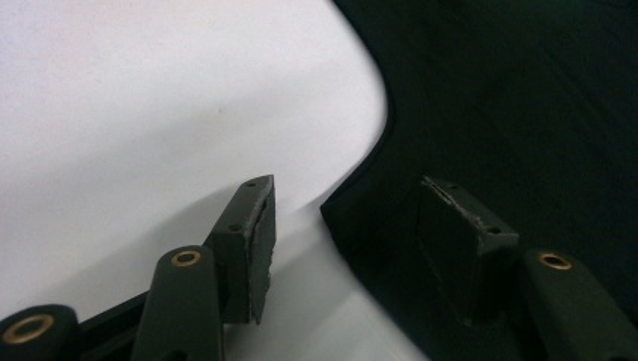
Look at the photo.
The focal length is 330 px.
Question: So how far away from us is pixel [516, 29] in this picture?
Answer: 20.7 centimeters

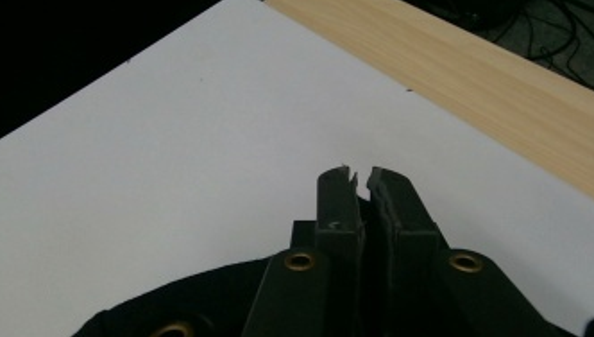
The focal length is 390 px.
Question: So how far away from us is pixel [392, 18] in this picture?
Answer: 34.3 centimeters

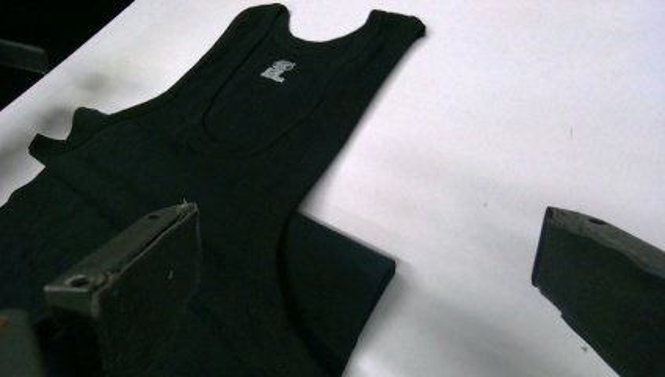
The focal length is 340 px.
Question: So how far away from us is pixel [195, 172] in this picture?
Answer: 25.1 centimeters

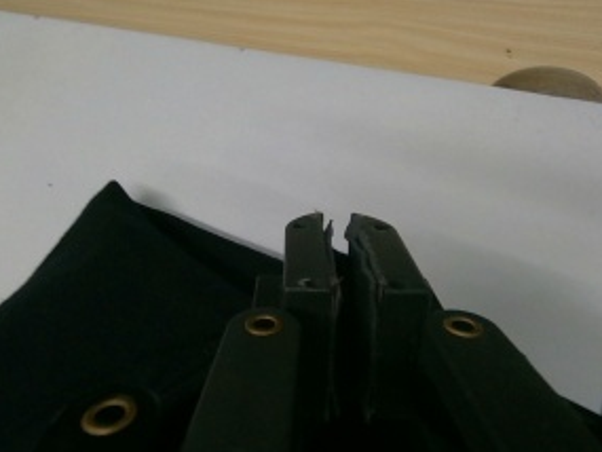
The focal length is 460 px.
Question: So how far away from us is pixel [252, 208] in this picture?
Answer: 19.0 centimeters

